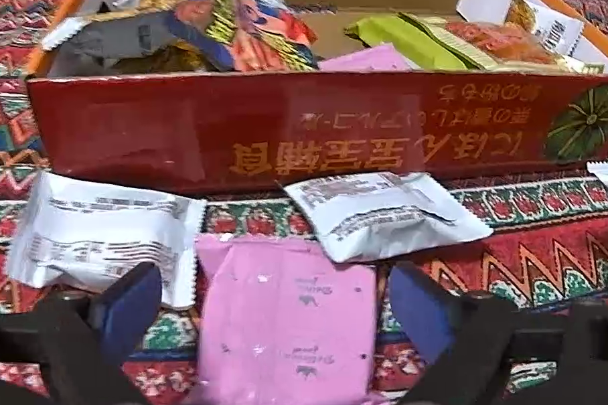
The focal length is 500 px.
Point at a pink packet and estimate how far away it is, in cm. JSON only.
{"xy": [284, 336], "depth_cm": 16.7}
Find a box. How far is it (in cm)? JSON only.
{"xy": [331, 136], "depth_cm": 22.8}
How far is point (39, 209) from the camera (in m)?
0.208
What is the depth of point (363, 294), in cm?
18.1
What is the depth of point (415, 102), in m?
0.221
